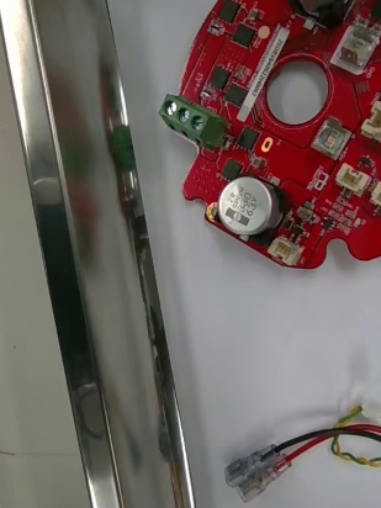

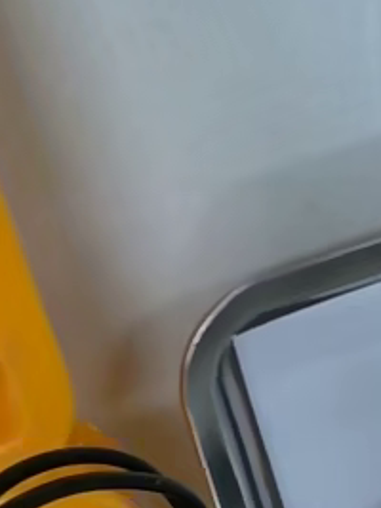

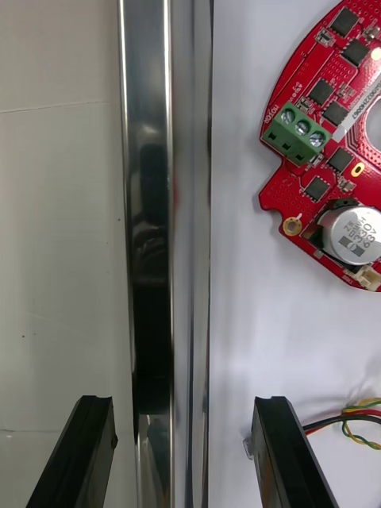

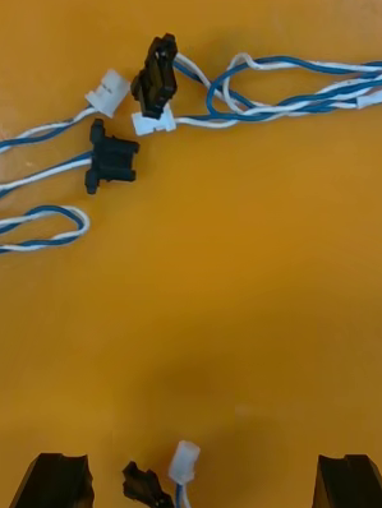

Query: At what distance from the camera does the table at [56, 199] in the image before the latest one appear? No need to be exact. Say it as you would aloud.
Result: one hundred two millimetres
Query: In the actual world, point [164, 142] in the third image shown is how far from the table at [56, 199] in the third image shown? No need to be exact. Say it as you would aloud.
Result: fifty-two millimetres
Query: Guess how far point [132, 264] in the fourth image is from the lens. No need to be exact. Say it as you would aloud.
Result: one hundred seventeen millimetres
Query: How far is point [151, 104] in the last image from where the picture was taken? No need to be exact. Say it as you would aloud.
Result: ninety-one millimetres
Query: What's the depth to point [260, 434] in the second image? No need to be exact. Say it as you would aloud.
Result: two hundred ninety-one millimetres
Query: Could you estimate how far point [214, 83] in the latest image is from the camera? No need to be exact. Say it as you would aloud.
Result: one hundred one millimetres
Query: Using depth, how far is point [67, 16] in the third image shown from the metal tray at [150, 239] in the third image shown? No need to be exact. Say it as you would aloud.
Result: seventy millimetres
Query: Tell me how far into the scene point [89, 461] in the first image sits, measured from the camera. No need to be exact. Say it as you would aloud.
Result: one hundred forty-six millimetres
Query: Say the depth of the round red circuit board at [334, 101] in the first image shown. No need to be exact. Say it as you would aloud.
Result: one hundred thirty-six millimetres
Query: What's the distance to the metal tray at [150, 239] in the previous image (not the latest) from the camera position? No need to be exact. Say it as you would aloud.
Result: seventy-three millimetres
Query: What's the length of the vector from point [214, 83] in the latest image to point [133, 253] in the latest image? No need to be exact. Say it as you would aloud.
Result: forty-two millimetres
